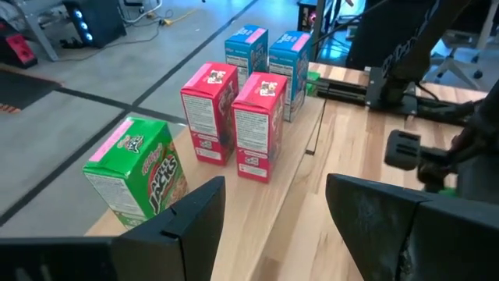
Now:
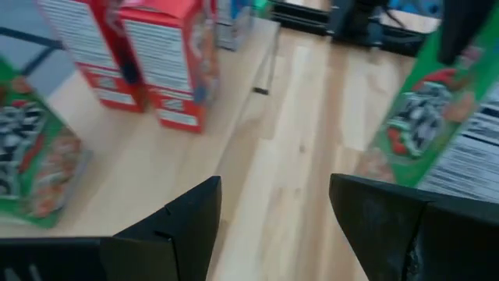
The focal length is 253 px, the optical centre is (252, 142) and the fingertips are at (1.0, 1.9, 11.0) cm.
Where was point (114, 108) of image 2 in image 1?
[205, 161]
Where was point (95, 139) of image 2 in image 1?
[193, 182]
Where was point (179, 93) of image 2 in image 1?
[258, 153]
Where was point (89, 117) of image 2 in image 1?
[188, 167]
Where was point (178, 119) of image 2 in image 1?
[253, 171]
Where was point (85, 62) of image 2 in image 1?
[196, 131]
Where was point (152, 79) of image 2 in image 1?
[242, 143]
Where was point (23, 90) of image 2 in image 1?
[172, 148]
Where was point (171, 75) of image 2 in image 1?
[256, 141]
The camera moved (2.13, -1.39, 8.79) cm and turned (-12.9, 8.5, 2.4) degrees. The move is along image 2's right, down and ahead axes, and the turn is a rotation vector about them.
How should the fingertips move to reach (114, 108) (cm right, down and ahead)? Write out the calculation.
In image 1: (205, 161)
Lens distortion: small
Without the rotation = (205, 161) rotated by (12.9, -8.5, -2.4) degrees = (164, 106)
Shift in x = 164 - 114 = 50 px
Pixels from centre = 164 - 252 = -88 px
Depth = (focal length · move right - pixels from centre · move ahead) / shift = (253 · 2.13 - (-88) · 8.79) / 50 = (538.89 - (-773.52)) / 50 = 1312.41 / 50 = 26.2 cm
Right of the camera = (x - centre x) · depth / focal length = (114 - 252) · 26.2 / 253 = -14.3 cm
Down from the camera = (y - centre y) · depth / focal length = (108 - 142) · 26.2 / 253 = -3.5 cm
From the fingertips = (right, down, depth) - fingertips = (-14.3, -3.5, 26.2) - (1.0, 1.9, 11.0) = (-15.3, -5.4, 15.2) cm
Is that point where the fingertips would close? no
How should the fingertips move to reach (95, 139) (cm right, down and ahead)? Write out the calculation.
In image 1: (193, 182)
Lens distortion: small
Without the rotation = (193, 182) rotated by (12.9, -8.5, -2.4) degrees = (153, 128)
Shift in x = 153 - 95 = 58 px
Pixels from centre = 153 - 252 = -99 px
Depth = (focal length · move right - pixels from centre · move ahead) / shift = (253 · 2.13 - (-99) · 8.79) / 58 = (538.89 - (-870.21)) / 58 = 1409.1 / 58 = 24.3 cm
Right of the camera = (x - centre x) · depth / focal length = (95 - 252) · 24.3 / 253 = -15.1 cm
Down from the camera = (y - centre y) · depth / focal length = (139 - 142) · 24.3 / 253 = -0.3 cm
From the fingertips = (right, down, depth) - fingertips = (-15.1, -0.3, 24.3) - (1.0, 1.9, 11.0) = (-16.1, -2.2, 13.3) cm
Is that point where the fingertips would close? no
